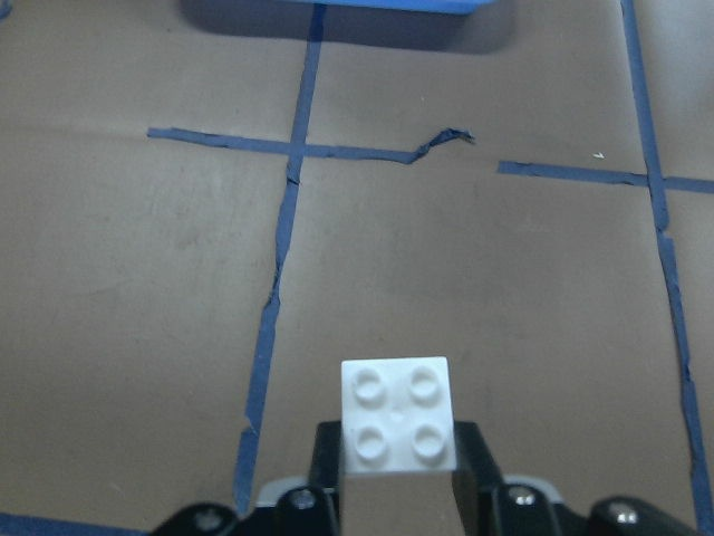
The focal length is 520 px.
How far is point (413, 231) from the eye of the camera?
32.5 cm

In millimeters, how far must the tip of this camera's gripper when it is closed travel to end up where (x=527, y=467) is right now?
144

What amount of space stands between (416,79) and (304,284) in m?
0.175

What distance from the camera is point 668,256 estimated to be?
0.321 metres

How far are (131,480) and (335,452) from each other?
0.189 meters

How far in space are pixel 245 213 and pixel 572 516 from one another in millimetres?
267

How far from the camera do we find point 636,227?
1.078 feet

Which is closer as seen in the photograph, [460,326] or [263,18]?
[460,326]

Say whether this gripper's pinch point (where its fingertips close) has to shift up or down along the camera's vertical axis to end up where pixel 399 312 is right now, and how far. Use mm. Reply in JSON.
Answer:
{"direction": "up", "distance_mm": 32}

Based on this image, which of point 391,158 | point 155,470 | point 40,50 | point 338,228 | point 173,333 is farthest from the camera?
point 40,50

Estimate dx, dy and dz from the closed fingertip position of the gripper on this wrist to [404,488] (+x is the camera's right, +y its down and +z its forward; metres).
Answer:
(0.010, 0.056, 0.108)

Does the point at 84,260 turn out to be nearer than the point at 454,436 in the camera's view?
No

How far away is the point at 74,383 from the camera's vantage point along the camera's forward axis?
0.286m

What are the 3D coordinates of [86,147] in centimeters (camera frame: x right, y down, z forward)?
(-18.7, -7.8, 34.7)

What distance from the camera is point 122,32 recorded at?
0.388 meters

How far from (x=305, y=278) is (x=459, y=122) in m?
0.155

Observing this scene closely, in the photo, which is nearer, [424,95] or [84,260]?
[84,260]

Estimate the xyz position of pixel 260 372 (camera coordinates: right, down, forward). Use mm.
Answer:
(-58, 61, 290)

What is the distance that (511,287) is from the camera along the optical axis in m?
0.312

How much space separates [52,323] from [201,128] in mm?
155

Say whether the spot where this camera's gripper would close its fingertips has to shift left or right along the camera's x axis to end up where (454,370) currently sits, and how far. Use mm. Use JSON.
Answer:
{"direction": "right", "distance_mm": 41}

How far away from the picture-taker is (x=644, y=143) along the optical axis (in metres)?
0.354

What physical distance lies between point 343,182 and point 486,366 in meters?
0.147

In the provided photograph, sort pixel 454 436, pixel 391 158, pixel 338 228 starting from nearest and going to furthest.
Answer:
1. pixel 454 436
2. pixel 338 228
3. pixel 391 158

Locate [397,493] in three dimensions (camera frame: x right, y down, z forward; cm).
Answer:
(1.8, 11.8, 26.6)

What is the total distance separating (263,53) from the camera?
1.249 ft

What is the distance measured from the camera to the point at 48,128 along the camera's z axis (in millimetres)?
352
